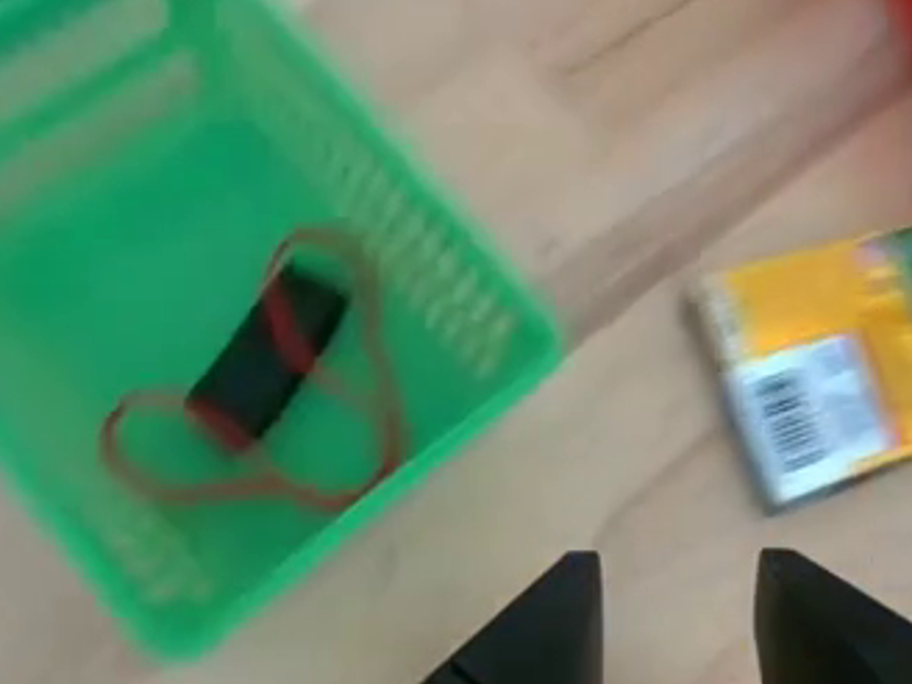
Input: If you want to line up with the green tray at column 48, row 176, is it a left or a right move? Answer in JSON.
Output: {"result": "left"}
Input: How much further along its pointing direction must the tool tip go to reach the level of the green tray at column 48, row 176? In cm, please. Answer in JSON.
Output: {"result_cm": 16.1}
